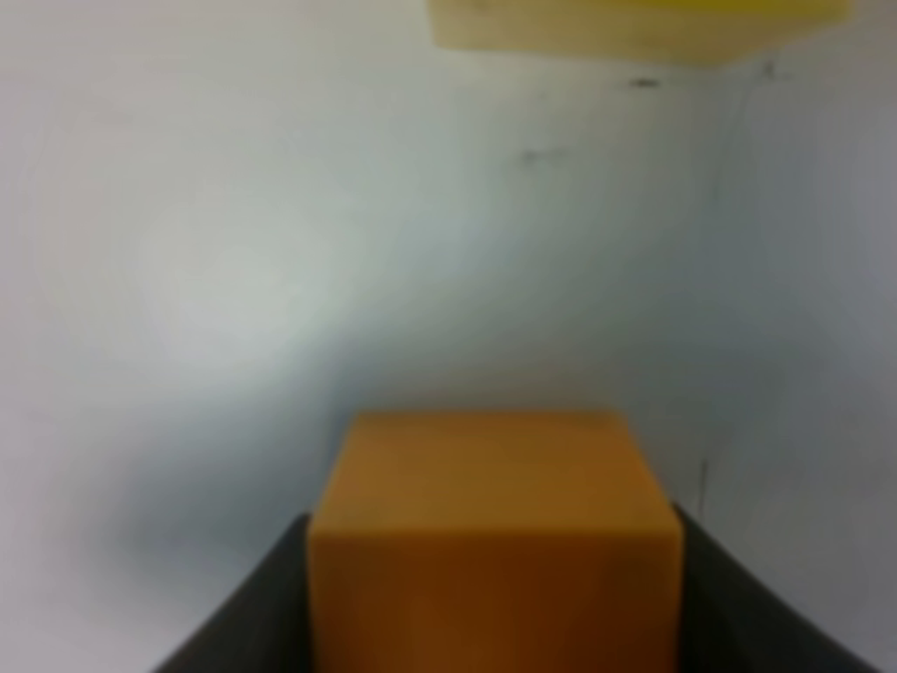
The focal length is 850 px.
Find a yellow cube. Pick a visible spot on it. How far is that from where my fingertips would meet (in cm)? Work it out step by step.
Where the fingertips would meet: at (469, 550), depth ≈ 12.0 cm
Yellow cube: at (631, 25), depth ≈ 12.0 cm
Forward = object depth − fingertip depth = 12.0 − 12.0 = 0.0 cm
Right of the fingertips ≈ 2.3 cm
Down from the fingertips ≈ -7.3 cm
Distance = √(forward² + right² + down²) = √(0.0² + 2.3² + (-7.3)²) = 7.7 cm
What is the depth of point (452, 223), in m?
0.127
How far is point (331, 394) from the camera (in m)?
0.132
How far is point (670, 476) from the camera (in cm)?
13.9
